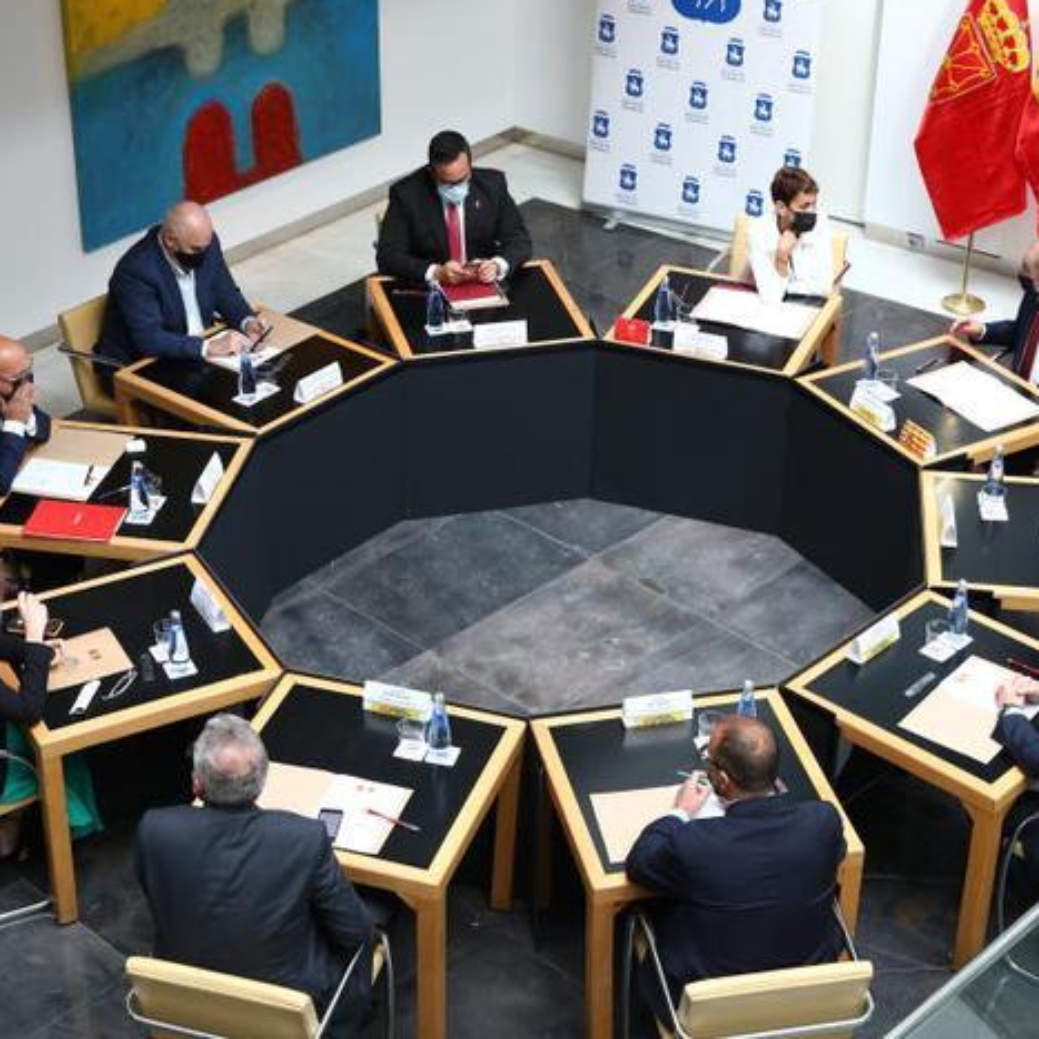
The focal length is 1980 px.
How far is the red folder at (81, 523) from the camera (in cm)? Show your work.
Edges: (28, 517), (121, 525)
Actual size ≈ 31.6 cm
Size in pixels = sqrt((121 - 28)^2 + (525 - 517)^2) = 93 px
Distance from the camera = focal length * actual size / size in pixels = 1980 * 31.6 / 93 = 672.8 cm
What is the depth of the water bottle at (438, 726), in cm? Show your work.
Edges: (434, 692), (442, 752)
Actual size ≈ 17.5 cm
Size in pixels = sqrt((442 - 434)^2 + (752 - 692)^2) = 61 px
Distance from the camera = focal length * actual size / size in pixels = 1980 * 17.5 / 61 = 568.0 cm
